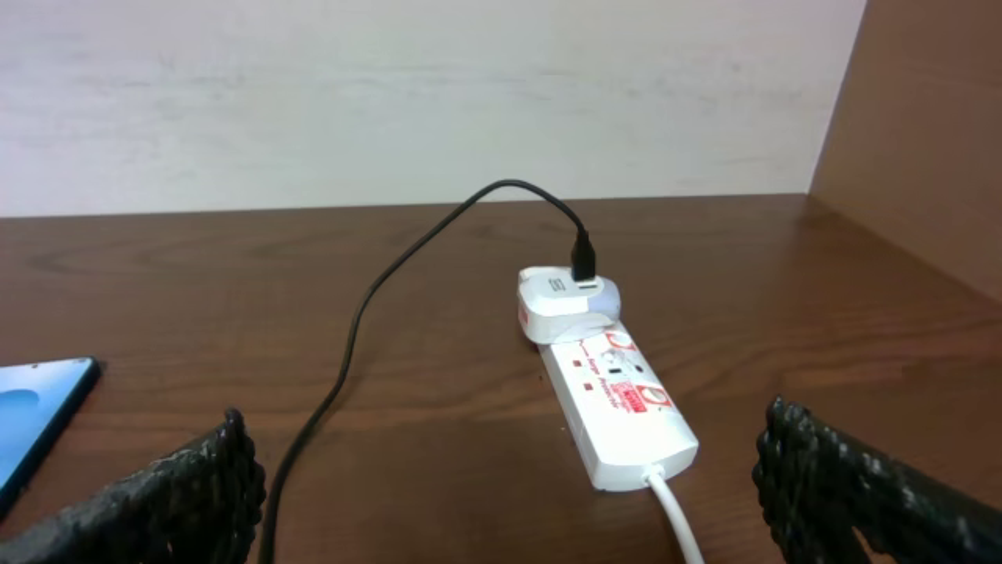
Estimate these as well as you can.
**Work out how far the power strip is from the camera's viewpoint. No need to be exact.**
about 0.29 m

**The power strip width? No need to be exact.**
about 0.07 m

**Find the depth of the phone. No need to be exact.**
about 0.32 m

